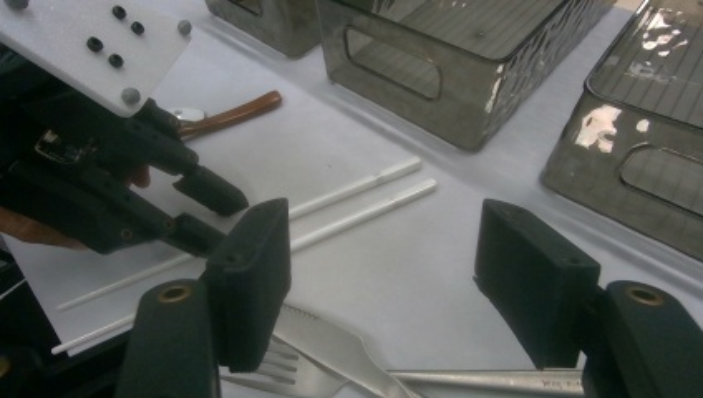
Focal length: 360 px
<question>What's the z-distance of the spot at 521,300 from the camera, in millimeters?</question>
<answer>81 millimeters or so.</answer>
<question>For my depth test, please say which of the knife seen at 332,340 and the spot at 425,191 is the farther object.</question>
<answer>The spot at 425,191 is the farther one.</answer>
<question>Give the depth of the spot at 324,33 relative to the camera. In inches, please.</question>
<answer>It's about 10.8 inches away.</answer>
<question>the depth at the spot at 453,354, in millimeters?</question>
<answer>About 184 millimeters from the camera.</answer>
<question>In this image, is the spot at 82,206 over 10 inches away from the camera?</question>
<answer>No</answer>
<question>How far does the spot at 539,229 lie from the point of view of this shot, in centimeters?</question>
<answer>Roughly 8.2 centimeters from the viewpoint.</answer>
